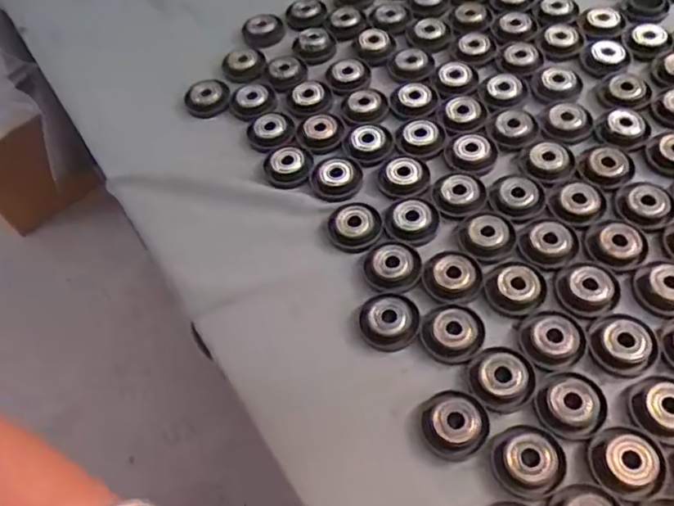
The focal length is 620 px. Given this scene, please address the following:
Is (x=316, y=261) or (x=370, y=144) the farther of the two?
(x=370, y=144)

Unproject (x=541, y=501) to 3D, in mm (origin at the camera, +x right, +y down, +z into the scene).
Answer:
(91, 111, 278)

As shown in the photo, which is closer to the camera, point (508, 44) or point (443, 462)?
point (443, 462)

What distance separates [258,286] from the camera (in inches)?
13.83

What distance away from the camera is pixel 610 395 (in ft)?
0.998

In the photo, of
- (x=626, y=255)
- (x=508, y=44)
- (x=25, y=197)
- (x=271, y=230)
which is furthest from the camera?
(x=25, y=197)

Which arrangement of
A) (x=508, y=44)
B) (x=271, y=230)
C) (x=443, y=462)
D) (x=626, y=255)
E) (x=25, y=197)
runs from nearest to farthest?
(x=443, y=462)
(x=626, y=255)
(x=271, y=230)
(x=508, y=44)
(x=25, y=197)

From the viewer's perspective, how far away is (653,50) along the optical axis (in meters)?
0.421

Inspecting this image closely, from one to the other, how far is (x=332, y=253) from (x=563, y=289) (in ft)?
0.426

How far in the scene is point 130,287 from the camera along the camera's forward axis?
1.224 m

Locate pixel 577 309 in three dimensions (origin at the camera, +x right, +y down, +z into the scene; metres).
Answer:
(0.126, 0.029, 0.325)

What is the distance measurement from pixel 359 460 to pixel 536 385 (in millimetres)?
93

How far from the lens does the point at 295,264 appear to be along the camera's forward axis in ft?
1.180

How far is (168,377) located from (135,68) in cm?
74.1

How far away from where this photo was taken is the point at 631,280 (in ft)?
1.095

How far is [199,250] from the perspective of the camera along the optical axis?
0.378 m

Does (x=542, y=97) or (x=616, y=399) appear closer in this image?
(x=616, y=399)

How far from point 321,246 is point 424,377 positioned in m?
0.100

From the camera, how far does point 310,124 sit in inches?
16.29

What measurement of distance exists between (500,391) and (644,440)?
2.61 inches

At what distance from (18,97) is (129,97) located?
0.853 metres

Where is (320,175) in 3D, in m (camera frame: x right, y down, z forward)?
(-0.011, -0.049, 0.389)

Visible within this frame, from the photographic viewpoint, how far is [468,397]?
30.3 centimetres
